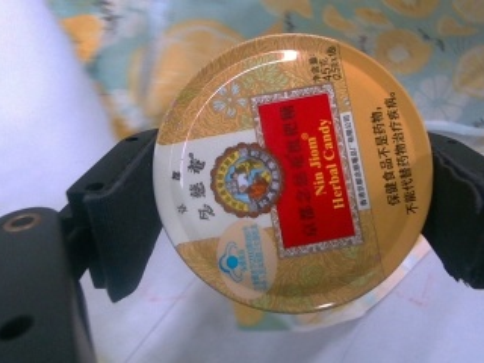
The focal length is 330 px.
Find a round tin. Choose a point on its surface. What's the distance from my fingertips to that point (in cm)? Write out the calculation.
Where the fingertips would meet: at (279, 167), depth: about 10.8 cm
Round tin: at (292, 162), depth: about 7.6 cm
Ahead = object depth - fingertip depth = 7.6 - 10.8 = -3.2 cm
Right of the fingertips: about 0.2 cm
Down from the fingertips: about 0.0 cm
Distance = sqrt(ahead^2 + right^2 + down^2) = sqrt((-3.2)^2 + 0.2^2 + 0.0^2) = 3.2 cm
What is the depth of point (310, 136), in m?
0.076
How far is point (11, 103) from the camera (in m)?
0.208
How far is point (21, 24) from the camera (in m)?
0.230
